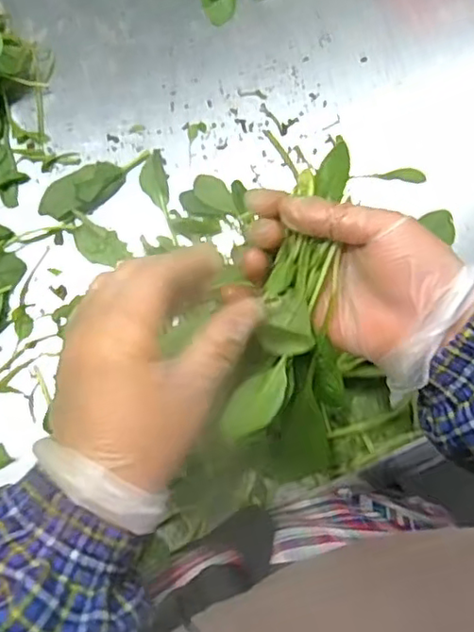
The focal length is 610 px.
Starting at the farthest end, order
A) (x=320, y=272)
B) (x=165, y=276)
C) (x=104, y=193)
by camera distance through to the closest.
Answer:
(x=104, y=193) > (x=320, y=272) > (x=165, y=276)

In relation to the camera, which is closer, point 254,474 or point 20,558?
point 20,558

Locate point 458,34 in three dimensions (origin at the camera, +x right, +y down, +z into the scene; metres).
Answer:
(0.220, -0.280, 0.577)

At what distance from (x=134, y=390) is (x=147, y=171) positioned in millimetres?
301

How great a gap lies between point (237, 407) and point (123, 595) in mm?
99

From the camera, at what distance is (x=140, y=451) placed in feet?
0.902

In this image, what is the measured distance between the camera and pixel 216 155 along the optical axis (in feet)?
1.770

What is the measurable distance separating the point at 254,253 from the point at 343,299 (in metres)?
0.054

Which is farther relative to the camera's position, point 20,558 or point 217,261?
point 217,261

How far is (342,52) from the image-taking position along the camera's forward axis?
564 millimetres

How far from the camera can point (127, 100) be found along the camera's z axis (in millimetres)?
549

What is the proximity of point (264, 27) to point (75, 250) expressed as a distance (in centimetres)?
28.8

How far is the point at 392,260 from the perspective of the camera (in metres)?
0.302

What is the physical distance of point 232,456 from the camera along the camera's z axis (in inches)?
18.60

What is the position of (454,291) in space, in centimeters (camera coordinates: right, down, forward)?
(10.5, -1.2, 29.4)

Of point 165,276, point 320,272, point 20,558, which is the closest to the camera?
point 20,558

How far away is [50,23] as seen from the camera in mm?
559

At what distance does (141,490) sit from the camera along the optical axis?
27.3 centimetres

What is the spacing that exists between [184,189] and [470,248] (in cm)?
209.3

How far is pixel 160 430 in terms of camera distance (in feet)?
0.921

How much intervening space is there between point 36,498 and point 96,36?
452 millimetres

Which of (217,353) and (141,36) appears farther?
(141,36)

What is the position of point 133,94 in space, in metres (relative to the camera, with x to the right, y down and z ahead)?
(-0.098, -0.209, 0.551)
